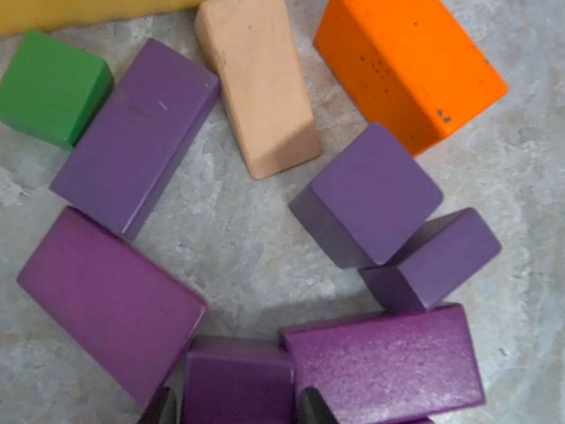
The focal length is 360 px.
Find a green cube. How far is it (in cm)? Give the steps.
Position in the image: (49, 87)
Edge pixels: (29, 135), (76, 47)
Span in the image = √((76 − 29)² + (135 − 47)²) = 100 px
True span ≈ 3.2 cm
Distance from the camera = focal length × true span / span in the image = 360 × 3.2 / 100 = 11.5 cm
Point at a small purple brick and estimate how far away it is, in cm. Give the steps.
Position in the image: (236, 420)
Edge pixels: (179, 414), (295, 414)
Span in the image = 295 − 179 = 116 px
True span ≈ 2.9 cm
Distance from the camera = focal length × true span / span in the image = 360 × 2.9 / 116 = 9.0 cm
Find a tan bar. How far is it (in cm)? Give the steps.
Position in the image: (258, 78)
Edge pixels: (222, 93), (302, 68)
Span in the image = √((302 − 222)² + (93 − 68)²) = 84 px
True span ≈ 3.0 cm
Distance from the camera = focal length × true span / span in the image = 360 × 3.0 / 84 = 12.9 cm
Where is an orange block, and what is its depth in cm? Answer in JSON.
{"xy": [410, 51], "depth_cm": 11.4}
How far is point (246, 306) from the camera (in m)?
0.124
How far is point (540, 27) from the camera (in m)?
0.154
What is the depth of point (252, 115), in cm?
12.6
